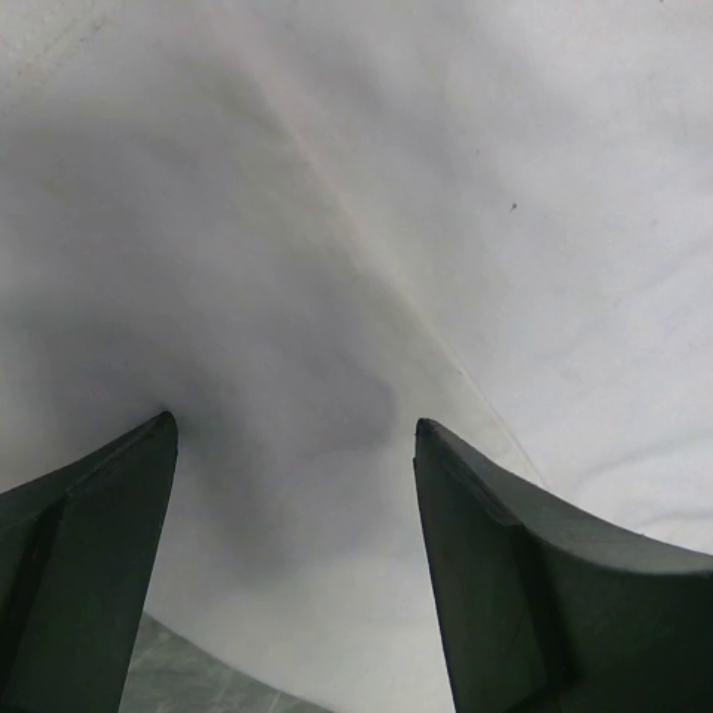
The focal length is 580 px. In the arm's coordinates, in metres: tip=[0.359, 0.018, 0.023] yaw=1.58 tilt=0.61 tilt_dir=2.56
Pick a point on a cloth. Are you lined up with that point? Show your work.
Cloth: at (302, 226)
Where the gripper would land if it went straight down: (275, 406)
Gap right in the picture ≈ 0.007 m
Gap up in the picture ≈ 0.049 m
Picture right, in the arm's axes = (cos(yaw), sin(yaw)) = (cos(1.58), sin(1.58)) = (-0.009, 1.000)
Picture up, in the arm's axes = (-sin(yaw), cos(yaw)) = (-1.000, -0.009)
Move = gap right · picture right + gap up · picture up = 0.007 · (-0.009, 1.000) + 0.049 · (-1.000, -0.009) = (-0.049, 0.007) m
Target = tip + move = (0.359, 0.018) + (-0.049, 0.007) = (0.310, 0.025) m
Length of the move = √((-0.049)² + 0.007²) = 0.049 m
Lined up (within 0.02 m)? 0.049 ≥ 0.02, so no
